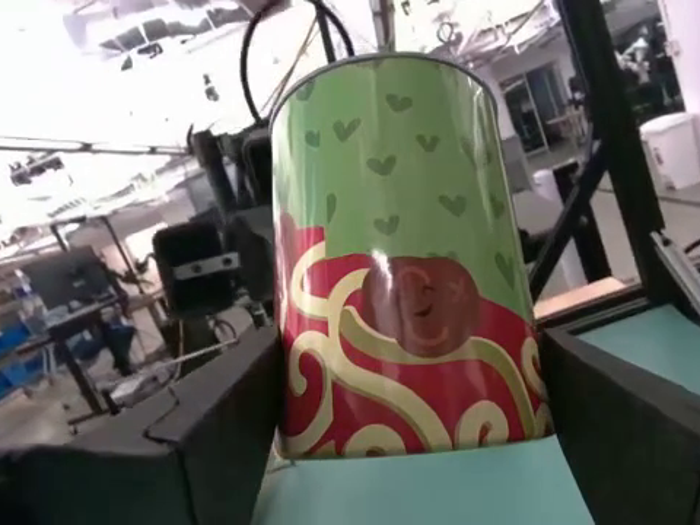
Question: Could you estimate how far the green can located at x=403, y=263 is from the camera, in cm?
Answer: 8.9 cm

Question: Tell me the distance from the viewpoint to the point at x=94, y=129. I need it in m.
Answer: 4.236 m

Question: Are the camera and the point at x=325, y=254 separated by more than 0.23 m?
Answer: No

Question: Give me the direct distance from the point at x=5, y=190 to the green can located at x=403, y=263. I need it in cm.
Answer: 572.8 cm

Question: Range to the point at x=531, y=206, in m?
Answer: 1.180 m

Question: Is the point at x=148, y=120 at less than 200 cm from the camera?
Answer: No

